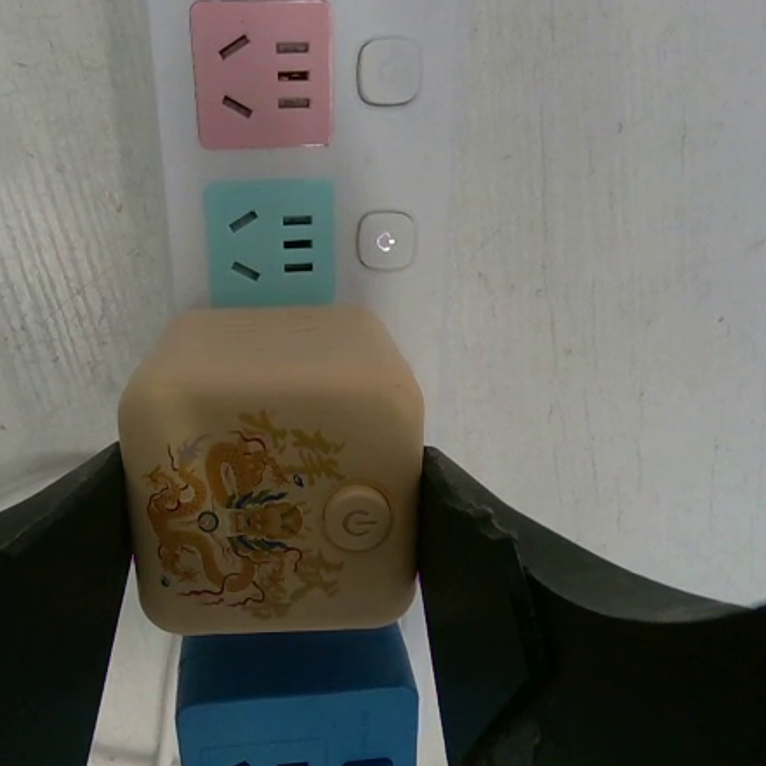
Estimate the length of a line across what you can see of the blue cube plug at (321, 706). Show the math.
Real span ≈ 5.8 cm
Opposite edges: (176, 706), (417, 706)
Span in the image = 417 − 176 = 241 px
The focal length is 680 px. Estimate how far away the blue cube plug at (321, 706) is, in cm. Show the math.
Depth = focal length × real span / span in the image = 680 × 5.8 / 241 = 16.4 cm
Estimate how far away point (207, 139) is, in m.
0.17
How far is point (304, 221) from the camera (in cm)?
18.0
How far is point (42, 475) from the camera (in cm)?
23.0
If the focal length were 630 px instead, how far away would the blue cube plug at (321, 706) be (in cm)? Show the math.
Depth = focal length × real span / span in the image = 630 × 5.8 / 241 = 15.2 cm
